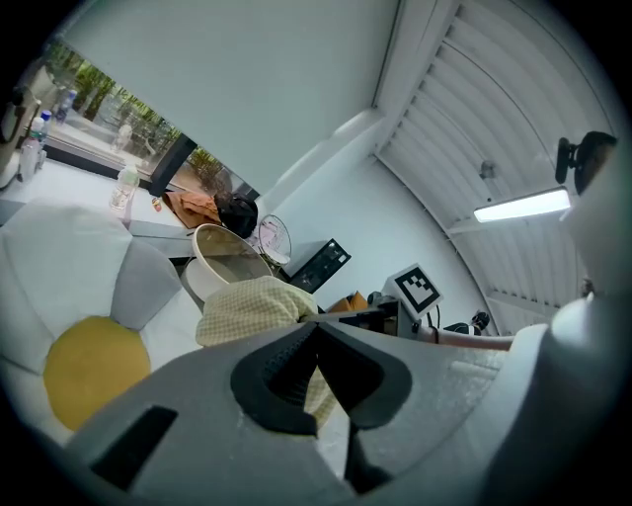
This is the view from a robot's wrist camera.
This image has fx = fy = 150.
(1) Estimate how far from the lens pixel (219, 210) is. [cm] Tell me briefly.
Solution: Relative to the camera, pixel (219, 210) sits at a depth of 100.5 centimeters.
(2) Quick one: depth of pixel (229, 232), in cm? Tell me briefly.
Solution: From the viewpoint of this photo, pixel (229, 232) is 105.5 centimeters away.
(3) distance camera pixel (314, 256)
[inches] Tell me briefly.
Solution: The range from the camera to pixel (314, 256) is 83.3 inches.
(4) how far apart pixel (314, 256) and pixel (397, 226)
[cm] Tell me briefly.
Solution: Pixel (314, 256) and pixel (397, 226) sit about 156.8 centimeters from each other.
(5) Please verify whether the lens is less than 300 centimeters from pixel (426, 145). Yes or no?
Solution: Yes.
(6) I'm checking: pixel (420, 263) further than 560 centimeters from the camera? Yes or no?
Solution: No.
